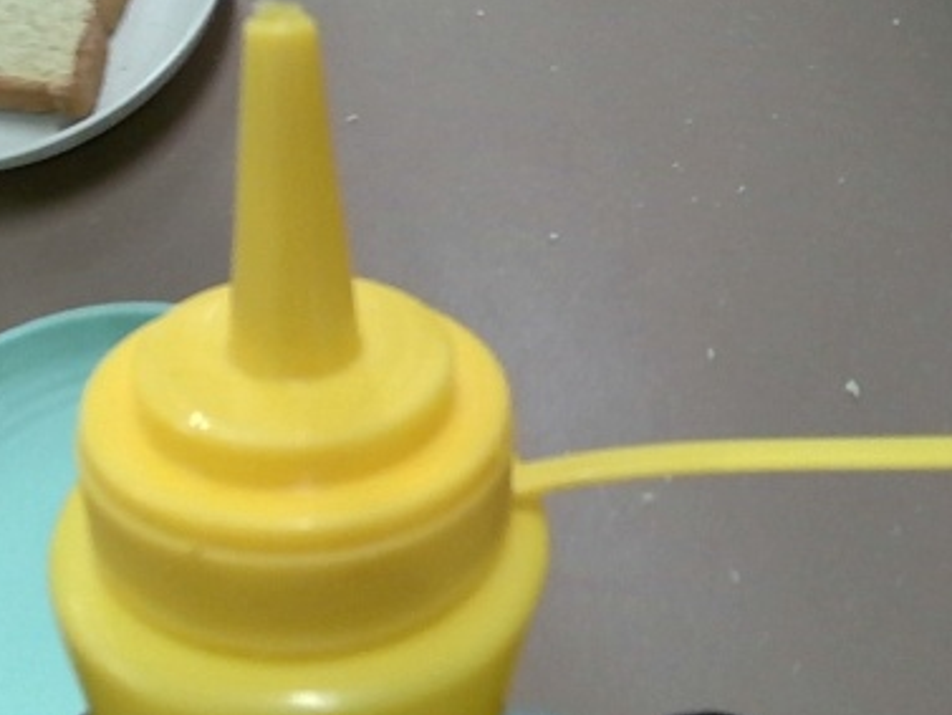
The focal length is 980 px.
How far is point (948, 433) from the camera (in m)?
0.31
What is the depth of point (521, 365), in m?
0.34
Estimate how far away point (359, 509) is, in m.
0.08
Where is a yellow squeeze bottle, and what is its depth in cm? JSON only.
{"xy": [301, 562], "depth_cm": 8.0}
